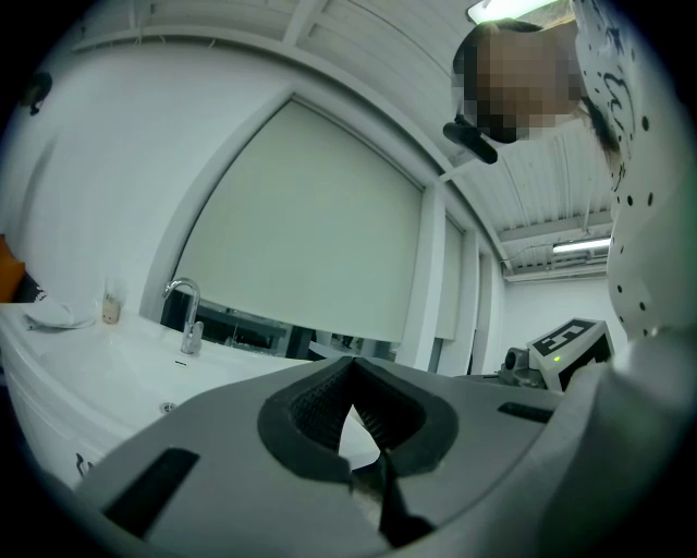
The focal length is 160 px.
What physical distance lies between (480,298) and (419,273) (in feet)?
6.249

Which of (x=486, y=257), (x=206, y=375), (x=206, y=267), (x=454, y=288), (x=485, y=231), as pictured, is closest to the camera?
(x=206, y=375)

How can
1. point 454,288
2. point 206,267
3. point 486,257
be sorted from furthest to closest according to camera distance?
1. point 486,257
2. point 454,288
3. point 206,267

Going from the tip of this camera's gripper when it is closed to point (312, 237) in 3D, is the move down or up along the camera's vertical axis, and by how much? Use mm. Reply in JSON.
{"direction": "up", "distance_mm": 293}

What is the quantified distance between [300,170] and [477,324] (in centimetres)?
304.8

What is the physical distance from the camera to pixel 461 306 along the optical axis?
5.954 feet

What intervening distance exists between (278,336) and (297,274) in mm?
723

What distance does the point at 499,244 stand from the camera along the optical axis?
217.2 centimetres

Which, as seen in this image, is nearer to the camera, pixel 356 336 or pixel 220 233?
pixel 220 233

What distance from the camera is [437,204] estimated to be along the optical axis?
4.594 ft

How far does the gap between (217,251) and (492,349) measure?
360.4 centimetres

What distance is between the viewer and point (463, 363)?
5.152 feet

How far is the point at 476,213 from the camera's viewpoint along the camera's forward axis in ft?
5.823

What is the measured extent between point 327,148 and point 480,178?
5.790 ft

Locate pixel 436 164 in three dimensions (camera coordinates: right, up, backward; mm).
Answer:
(916, 1190, -1390)

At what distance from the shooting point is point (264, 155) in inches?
31.72

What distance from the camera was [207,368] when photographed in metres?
0.401

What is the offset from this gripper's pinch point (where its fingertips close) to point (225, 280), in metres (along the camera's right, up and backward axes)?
(-0.605, 0.041, -0.588)

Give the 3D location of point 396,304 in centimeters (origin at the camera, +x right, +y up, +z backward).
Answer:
(37.2, -20.2, -121.5)

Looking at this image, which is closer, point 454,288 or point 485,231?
point 454,288

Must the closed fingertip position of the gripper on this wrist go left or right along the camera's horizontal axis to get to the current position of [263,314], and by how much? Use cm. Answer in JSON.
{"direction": "left", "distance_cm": 44.1}

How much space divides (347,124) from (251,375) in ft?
5.816

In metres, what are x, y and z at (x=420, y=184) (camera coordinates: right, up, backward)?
(0.767, 0.987, -1.516)

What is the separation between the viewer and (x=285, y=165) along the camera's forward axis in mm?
871

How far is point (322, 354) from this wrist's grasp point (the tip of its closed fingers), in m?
1.537

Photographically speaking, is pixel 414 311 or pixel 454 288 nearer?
pixel 414 311

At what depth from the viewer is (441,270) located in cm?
130.0
